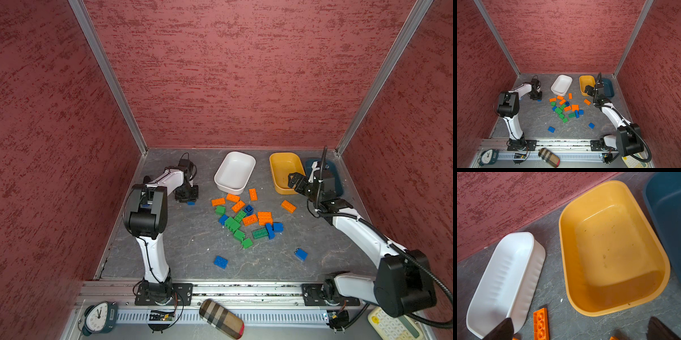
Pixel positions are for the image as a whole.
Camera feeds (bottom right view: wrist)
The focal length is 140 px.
how far from the white tub @ (x=512, y=265) are the gripper tips right now
(in m) Answer: 0.409m
In which direction and by how much should the end effector translate sideways to align with the yellow-orange tub @ (x=617, y=296)? (in m) Answer: 0.076m right
how far forward must the claw go to be level with the yellow-orange tub @ (x=617, y=296)
(in m) Answer: 0.126m
